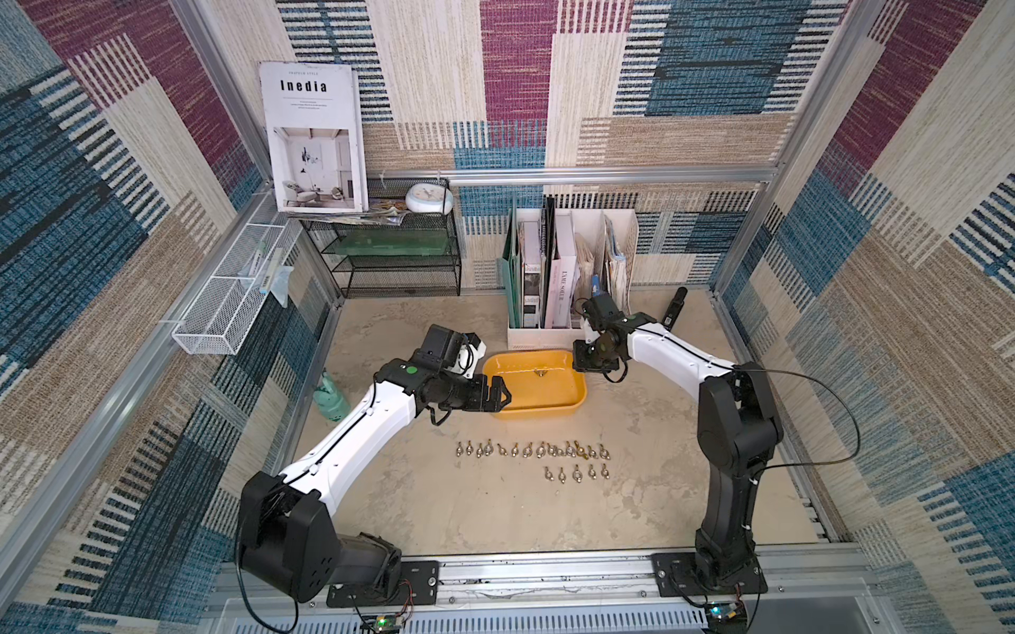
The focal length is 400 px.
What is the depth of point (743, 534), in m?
0.632
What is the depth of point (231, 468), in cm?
80.7
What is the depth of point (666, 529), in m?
0.811
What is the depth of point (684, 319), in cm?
115.7
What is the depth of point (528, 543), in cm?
79.7
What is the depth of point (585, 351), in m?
0.878
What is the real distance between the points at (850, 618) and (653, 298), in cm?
80.6
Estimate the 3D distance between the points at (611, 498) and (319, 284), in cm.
98.3
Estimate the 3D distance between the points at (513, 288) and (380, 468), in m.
0.502
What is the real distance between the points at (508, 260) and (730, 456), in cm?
54.7
